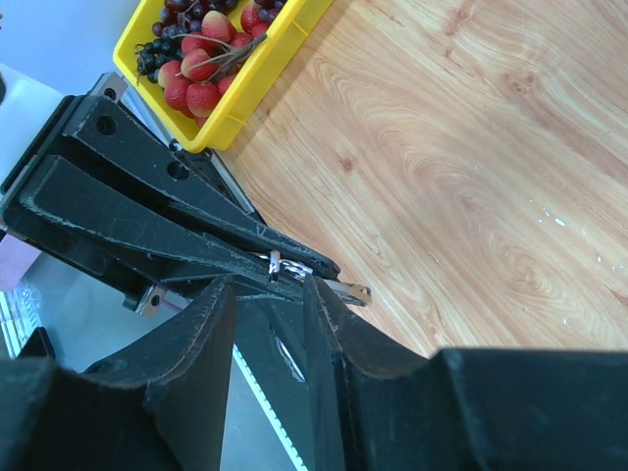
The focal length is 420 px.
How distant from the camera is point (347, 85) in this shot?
462 mm

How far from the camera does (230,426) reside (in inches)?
19.21

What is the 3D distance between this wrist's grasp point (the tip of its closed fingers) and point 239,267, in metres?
0.024

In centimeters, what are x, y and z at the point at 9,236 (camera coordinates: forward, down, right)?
(63.9, 0.2, -50.1)

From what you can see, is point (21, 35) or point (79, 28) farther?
point (79, 28)

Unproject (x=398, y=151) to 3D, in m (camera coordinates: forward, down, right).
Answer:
(0.427, -0.083, 0.083)

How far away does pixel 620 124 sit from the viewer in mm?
346

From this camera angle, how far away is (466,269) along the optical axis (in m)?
0.388

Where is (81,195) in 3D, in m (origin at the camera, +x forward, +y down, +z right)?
(0.146, -0.015, -0.085)

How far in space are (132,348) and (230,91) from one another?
1.400ft

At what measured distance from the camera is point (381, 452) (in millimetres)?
56

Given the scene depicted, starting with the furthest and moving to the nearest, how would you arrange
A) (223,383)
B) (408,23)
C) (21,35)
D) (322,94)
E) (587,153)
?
(21,35) → (322,94) → (408,23) → (587,153) → (223,383)

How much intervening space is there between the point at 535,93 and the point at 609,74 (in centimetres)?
5.0

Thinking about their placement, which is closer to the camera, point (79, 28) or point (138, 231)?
point (138, 231)

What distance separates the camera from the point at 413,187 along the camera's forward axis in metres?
0.417

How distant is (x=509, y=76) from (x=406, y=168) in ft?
0.380

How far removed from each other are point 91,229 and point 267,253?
70 millimetres

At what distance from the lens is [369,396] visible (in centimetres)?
4.8

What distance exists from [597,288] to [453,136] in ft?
0.555

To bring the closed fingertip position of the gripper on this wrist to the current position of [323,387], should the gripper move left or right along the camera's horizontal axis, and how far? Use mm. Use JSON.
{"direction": "right", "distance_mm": 24}

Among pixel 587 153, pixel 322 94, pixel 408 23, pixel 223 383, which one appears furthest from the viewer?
pixel 322 94

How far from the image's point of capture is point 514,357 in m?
0.036

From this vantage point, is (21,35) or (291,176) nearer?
(291,176)

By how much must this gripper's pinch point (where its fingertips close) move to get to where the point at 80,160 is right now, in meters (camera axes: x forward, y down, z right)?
(0.007, -0.047, -0.069)

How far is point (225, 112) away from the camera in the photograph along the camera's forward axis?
1.541ft

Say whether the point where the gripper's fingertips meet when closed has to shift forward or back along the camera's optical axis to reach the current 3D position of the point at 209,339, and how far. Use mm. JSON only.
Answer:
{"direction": "back", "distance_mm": 60}

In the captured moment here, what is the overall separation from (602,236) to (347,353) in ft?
1.121
